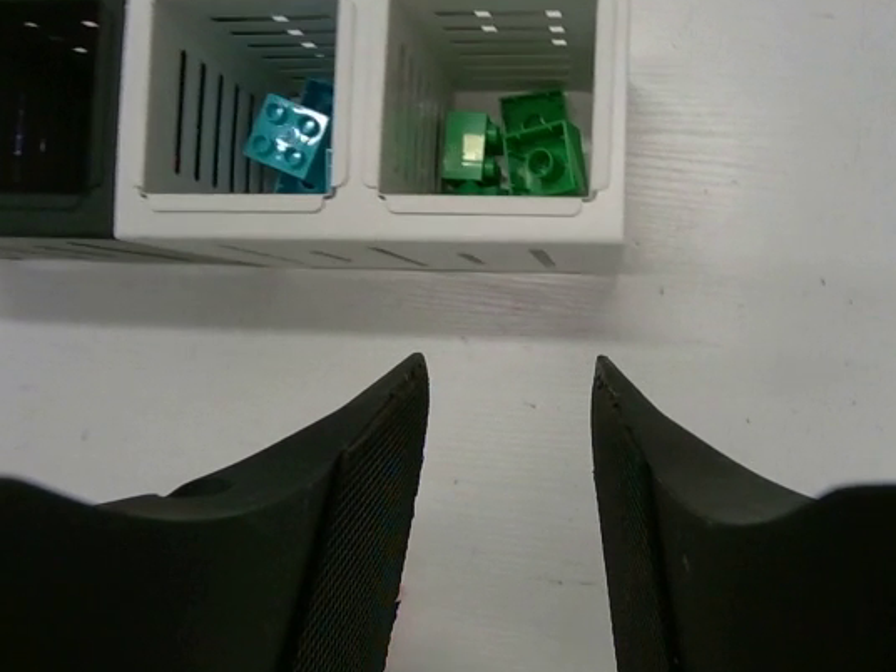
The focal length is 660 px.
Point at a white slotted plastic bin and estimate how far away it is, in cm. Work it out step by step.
Location: (422, 34)
Edges: (123, 100), (626, 108)
Apparent size = sqrt((626 - 123)**2 + (108 - 100)**2) = 503 px
Real size ~ 18.6 cm
Depth = focal length * real size / apparent size = 660 * 18.6 / 503 = 24.4 cm
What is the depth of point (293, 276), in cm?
36.9
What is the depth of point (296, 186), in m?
0.316
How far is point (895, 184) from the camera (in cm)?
33.3
